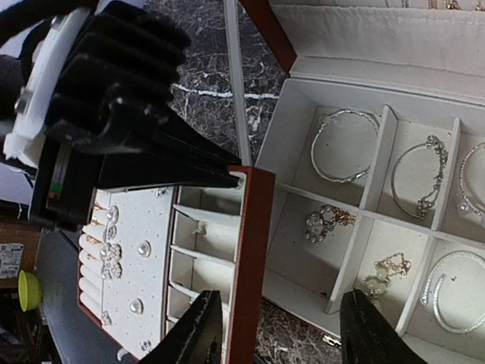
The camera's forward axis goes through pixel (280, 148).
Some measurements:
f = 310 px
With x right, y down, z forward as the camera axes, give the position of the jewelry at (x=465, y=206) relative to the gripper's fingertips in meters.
[0.133, -0.010, 0.099]

